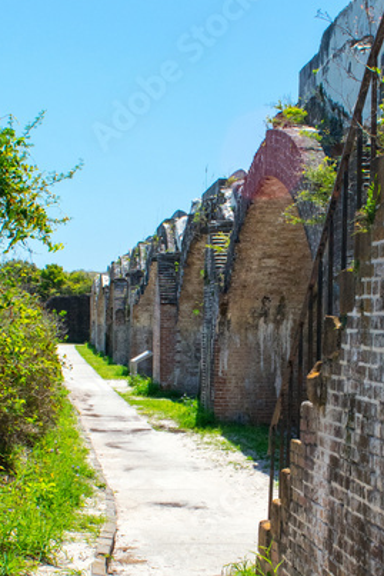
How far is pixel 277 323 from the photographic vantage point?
57.2 feet

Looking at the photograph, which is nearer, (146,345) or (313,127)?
(313,127)

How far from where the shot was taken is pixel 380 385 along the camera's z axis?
4584mm

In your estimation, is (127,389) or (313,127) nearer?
(313,127)

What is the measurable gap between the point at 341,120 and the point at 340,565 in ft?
22.3

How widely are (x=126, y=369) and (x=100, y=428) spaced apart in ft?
53.3

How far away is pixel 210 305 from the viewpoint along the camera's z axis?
725 inches

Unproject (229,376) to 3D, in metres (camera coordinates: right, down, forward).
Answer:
(0.73, 1.74, 17.52)

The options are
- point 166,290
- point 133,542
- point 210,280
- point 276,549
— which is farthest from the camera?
point 166,290

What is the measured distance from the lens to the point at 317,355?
6.20 metres

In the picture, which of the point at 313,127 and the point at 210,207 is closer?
the point at 313,127

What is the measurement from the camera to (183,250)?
871 inches

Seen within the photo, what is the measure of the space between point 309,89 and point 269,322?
6145 mm

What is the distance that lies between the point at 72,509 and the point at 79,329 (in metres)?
55.4

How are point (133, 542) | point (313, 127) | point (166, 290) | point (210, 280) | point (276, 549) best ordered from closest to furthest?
point (276, 549)
point (133, 542)
point (313, 127)
point (210, 280)
point (166, 290)

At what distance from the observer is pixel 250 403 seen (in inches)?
697

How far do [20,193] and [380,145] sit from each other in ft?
14.0

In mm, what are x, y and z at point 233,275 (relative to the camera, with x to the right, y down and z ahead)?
(787, -228, 16904)

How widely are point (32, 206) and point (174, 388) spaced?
15.3 m

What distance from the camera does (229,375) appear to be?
17502 millimetres

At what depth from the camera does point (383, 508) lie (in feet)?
14.6

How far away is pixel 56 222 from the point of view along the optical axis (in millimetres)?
8705

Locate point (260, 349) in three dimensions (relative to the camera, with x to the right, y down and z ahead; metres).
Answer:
(1.34, 1.21, 17.46)
